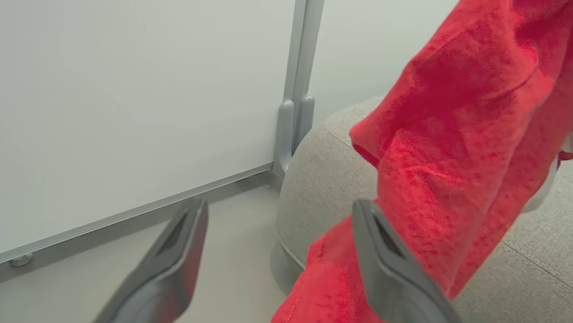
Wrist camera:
how far away is the spot at (87, 47) from the camera in this shot
A: 95.5cm
B: 50.2cm
B
please estimate depth for the spot at (151, 73)
A: 58.4cm
B: 96.9cm
C: 35.2cm
D: 161.0cm
A
When you look at this photo, can you tell me which of the two, the spot at (51, 4) or the spot at (122, 270), is positioned farther away from the camera that took it?
A: the spot at (122, 270)
B: the spot at (51, 4)
A
The spot at (346, 129) or the spot at (405, 11): which one is nearer the camera?
A: the spot at (405, 11)
B: the spot at (346, 129)
B
How far into the scene is the spot at (113, 96), counting from the camera?
A: 26.9cm
B: 55.8cm
C: 115.9cm
B
Measure how far the spot at (113, 96) and the spot at (122, 270) are from each other.
A: 19.7cm
B: 51.4cm
C: 31.8cm
C
How far do you reckon the spot at (405, 11) is from the spot at (151, 73)?
A: 33.2cm
B: 142.5cm
C: 68.8cm
D: 295.2cm
C
